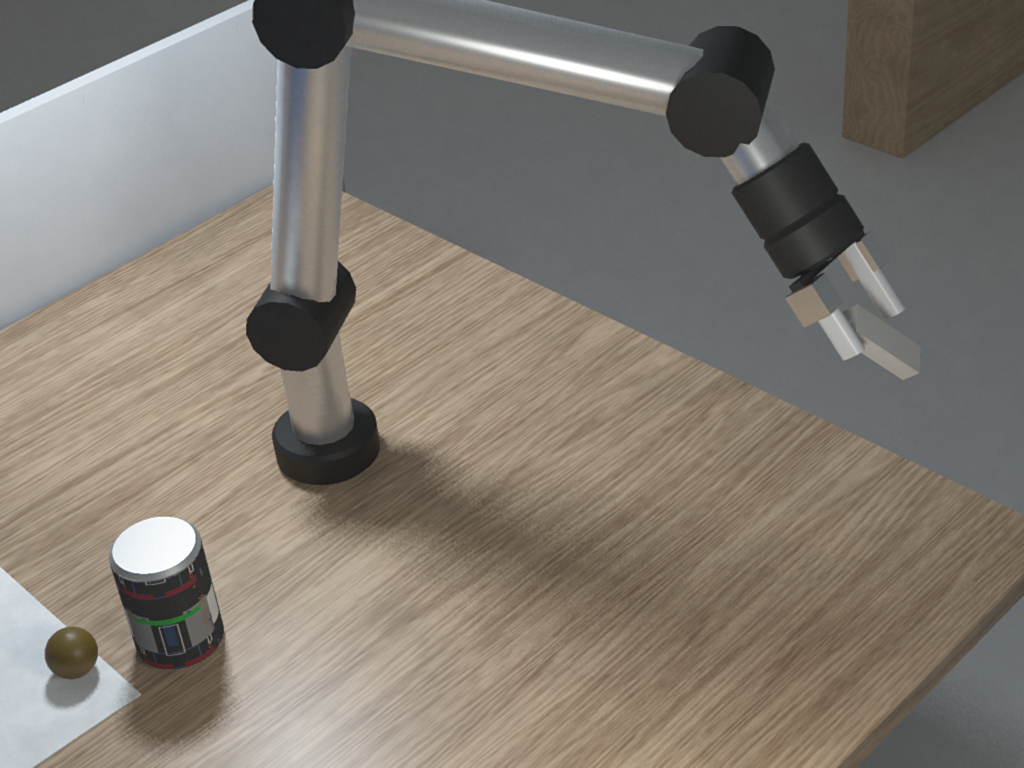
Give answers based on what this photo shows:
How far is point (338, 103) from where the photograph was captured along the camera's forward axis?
4.340 ft

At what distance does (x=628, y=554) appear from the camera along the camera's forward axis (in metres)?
1.438

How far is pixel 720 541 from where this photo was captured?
1.442 meters

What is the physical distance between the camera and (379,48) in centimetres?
128.3

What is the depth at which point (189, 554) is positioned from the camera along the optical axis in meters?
1.319

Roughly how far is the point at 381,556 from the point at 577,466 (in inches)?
8.07

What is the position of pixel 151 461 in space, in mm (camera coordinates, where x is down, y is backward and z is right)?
(74, -1591, -344)

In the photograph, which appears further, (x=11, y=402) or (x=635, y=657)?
(x=11, y=402)

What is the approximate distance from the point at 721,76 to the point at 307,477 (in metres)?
0.541

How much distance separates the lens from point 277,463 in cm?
156.6

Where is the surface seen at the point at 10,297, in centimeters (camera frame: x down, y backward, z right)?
(-9.3, -179.5, -54.1)

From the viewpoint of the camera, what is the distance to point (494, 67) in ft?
4.224

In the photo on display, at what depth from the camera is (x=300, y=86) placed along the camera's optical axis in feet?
4.271

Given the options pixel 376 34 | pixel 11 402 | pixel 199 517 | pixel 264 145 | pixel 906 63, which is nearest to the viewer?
pixel 376 34

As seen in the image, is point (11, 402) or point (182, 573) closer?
point (182, 573)

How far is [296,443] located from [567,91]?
0.441 metres

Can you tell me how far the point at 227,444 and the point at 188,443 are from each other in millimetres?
39
